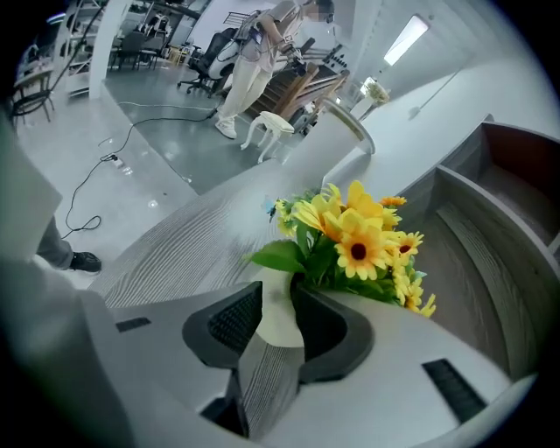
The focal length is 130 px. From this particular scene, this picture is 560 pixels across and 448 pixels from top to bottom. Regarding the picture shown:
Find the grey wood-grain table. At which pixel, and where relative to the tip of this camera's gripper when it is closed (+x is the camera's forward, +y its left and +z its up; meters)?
(189, 248), offset (0.035, 0.105, 0.020)

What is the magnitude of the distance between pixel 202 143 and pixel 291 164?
0.720 m

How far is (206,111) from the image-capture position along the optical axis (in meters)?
1.137

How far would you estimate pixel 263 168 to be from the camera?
1.104ft

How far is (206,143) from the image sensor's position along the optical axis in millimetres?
884

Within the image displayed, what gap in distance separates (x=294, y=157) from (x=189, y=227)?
854mm

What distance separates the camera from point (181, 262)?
12.8cm

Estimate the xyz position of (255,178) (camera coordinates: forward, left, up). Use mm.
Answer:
(290, 59, 98)

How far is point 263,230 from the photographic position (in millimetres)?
227

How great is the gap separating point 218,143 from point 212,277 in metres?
1.189

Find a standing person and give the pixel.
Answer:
(248, 66)

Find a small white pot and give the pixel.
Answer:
[276, 316]

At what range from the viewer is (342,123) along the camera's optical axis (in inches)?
22.00

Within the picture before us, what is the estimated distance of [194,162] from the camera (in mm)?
733

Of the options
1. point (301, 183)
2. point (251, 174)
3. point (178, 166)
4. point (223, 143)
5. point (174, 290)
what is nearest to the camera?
point (174, 290)

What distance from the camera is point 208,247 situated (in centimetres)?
15.7

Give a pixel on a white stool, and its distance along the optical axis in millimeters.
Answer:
[276,121], 914 millimeters

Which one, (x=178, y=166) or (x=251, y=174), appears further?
(x=178, y=166)

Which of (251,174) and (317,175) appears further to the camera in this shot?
(317,175)

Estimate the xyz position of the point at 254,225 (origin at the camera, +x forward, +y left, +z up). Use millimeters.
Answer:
(221, 46, -6)

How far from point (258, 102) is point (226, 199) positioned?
93.89 inches
